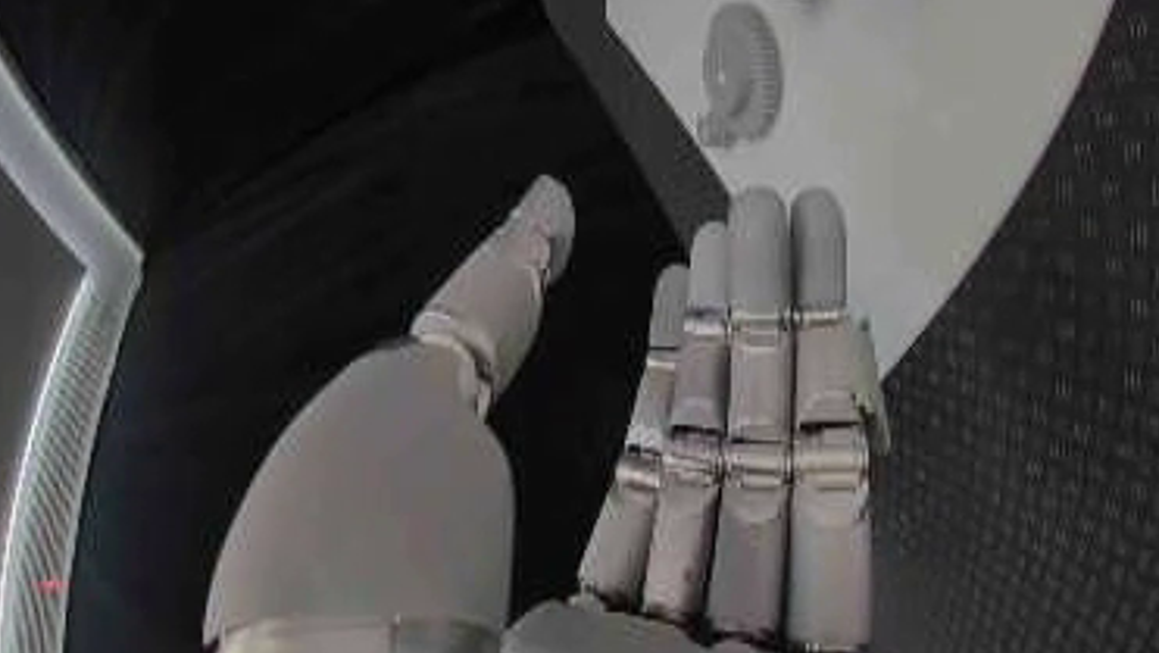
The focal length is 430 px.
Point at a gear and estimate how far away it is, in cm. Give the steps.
Pixel: (738, 73)
Edge pixels: (737, 144), (748, 4)
Apparent span = √((748 − 737)² + (144 − 4)²) = 140 px
Physical span ≈ 6.5 cm
Depth = focal length × physical span / apparent span = 430 × 6.5 / 140 = 20.0 cm
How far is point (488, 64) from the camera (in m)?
1.212
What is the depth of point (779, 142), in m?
0.204
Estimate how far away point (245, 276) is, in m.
1.023
